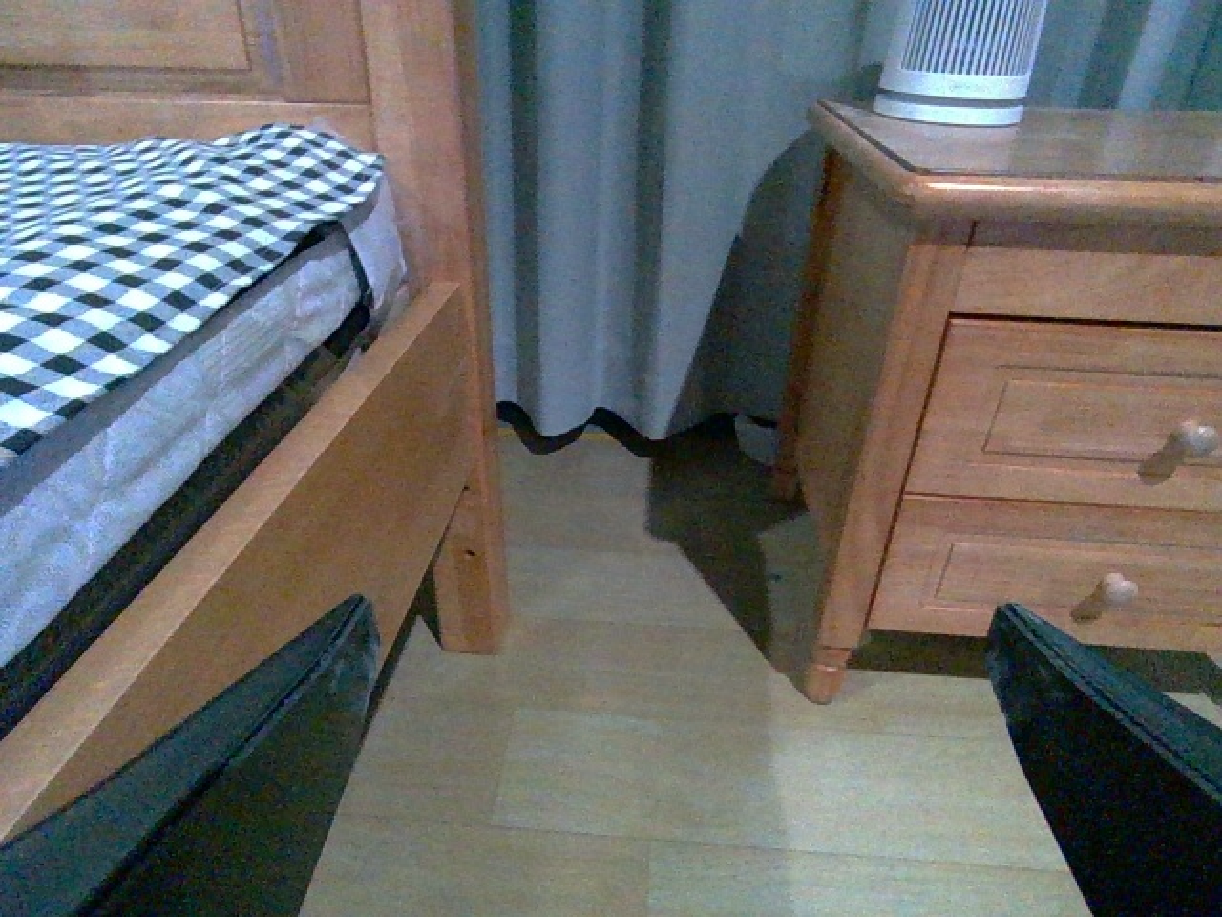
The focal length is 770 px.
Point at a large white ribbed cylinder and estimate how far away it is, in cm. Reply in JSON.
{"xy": [961, 56], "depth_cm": 62.1}
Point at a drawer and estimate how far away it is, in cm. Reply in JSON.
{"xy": [1054, 411], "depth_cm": 52.6}
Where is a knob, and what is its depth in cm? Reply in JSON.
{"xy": [1194, 438], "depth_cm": 51.7}
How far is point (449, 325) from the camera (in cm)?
53.5
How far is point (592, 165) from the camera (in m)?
0.901
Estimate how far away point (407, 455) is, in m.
0.464
